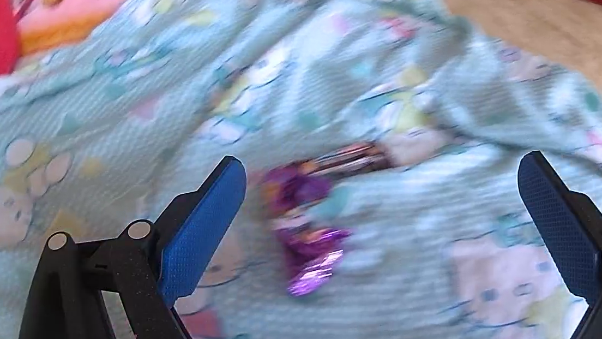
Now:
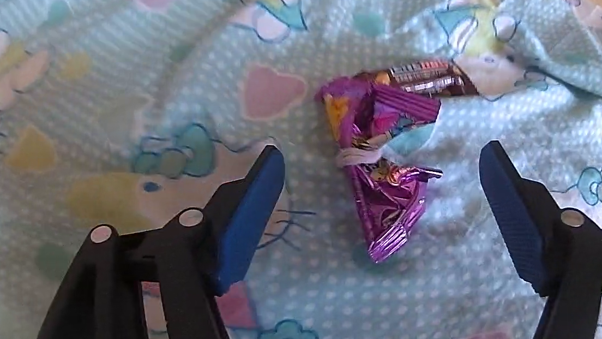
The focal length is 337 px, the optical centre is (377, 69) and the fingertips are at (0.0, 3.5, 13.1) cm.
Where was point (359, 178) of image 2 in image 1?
[285, 238]
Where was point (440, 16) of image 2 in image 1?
[369, 103]
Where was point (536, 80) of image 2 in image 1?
[458, 144]
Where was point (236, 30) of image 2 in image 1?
[203, 136]
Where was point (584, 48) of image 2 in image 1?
[507, 106]
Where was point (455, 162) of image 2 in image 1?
[371, 223]
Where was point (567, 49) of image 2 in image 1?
[492, 109]
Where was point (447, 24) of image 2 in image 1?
[373, 110]
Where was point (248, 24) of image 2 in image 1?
[212, 131]
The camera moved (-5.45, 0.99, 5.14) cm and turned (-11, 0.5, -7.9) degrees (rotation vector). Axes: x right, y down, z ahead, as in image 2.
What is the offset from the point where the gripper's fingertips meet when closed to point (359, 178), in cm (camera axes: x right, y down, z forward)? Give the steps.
Same point in image 1: (285, 238)
Lens distortion: too large to triangulate
Depth by eye ≈ 12.3 cm
Right of the camera = (x - centre x) × depth / focal length = (359 - 377) × 12.3 / 337 = -0.7 cm
Down from the camera = (y - centre y) × depth / focal length = (178 - 69) × 12.3 / 337 = 4.0 cm
From the fingertips = (right, down, depth) - fingertips = (-0.7, 4.0, 12.3) - (0.0, 3.5, 13.1) = (-0.7, 0.5, -0.8) cm
Is that point where the fingertips would close? yes
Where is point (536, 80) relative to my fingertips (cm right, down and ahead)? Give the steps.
Same point in image 1: (458, 144)
Lens distortion: too large to triangulate
Depth by eye ≈ 21.8 cm
Right of the camera ≈ 11.2 cm
Down from the camera ≈ 0.8 cm
From the fingertips = (right, down, depth) - fingertips = (11.2, 0.8, 21.8) - (0.0, 3.5, 13.1) = (11.2, -2.7, 8.7) cm
Is that point where the fingertips would close? no
